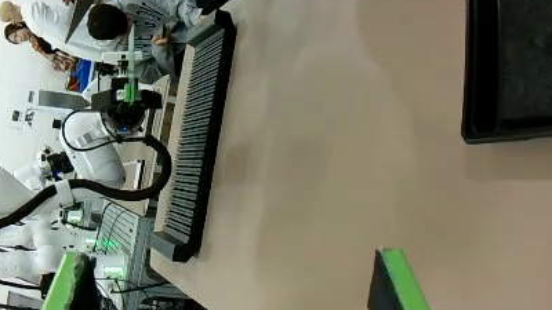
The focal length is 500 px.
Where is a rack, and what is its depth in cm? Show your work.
Pixel: (195, 134)
Edges: (173, 260), (215, 11)
Size in pixels = √((215 − 173)² + (260 − 11)²) = 253 px
Actual size ≈ 47.6 cm
Depth = focal length × actual size / size in pixels = 500 × 47.6 / 253 = 94.1 cm
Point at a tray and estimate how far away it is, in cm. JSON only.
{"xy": [540, 10], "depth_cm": 30.9}
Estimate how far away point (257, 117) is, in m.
0.774
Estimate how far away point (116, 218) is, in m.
2.498
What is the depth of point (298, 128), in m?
0.646
